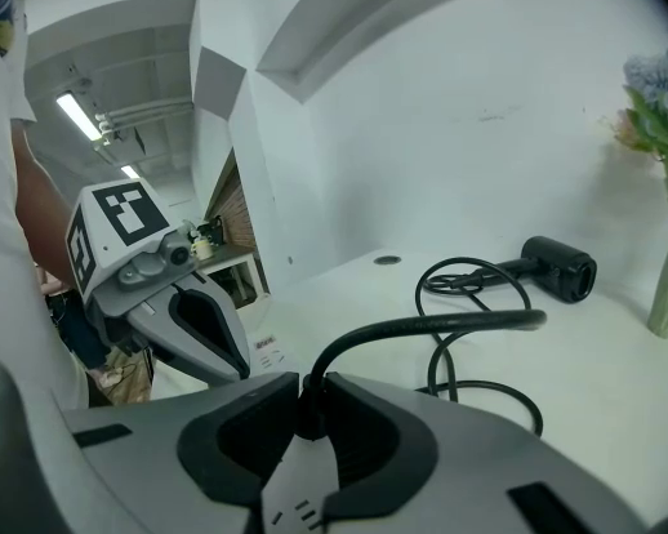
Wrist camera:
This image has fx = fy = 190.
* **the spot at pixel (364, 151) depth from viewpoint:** 53 centimeters
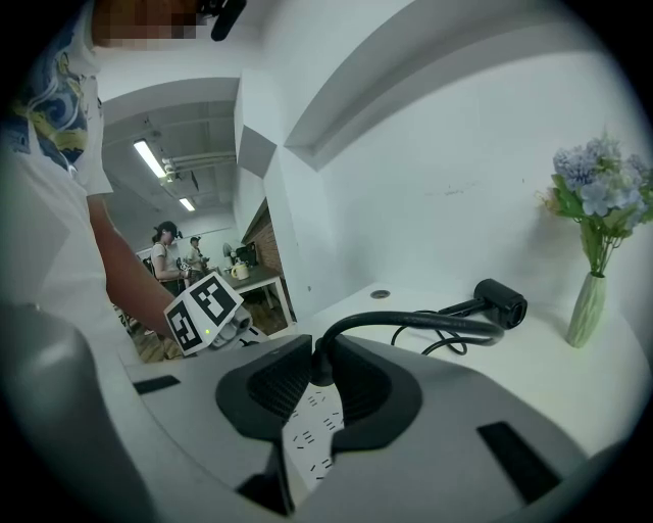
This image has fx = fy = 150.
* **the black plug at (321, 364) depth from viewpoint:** 10 centimeters
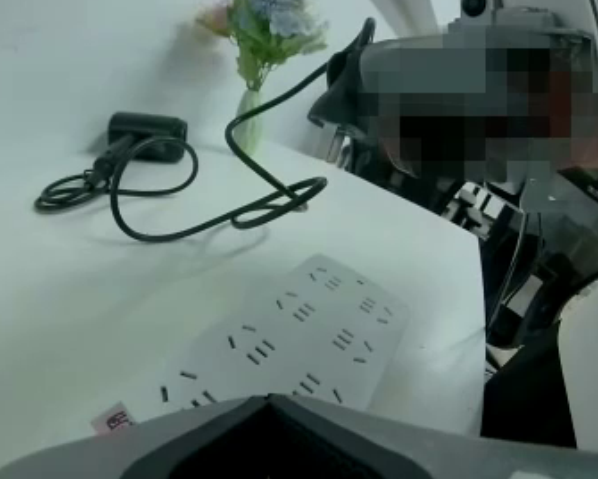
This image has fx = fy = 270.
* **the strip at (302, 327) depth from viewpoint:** 16 centimeters
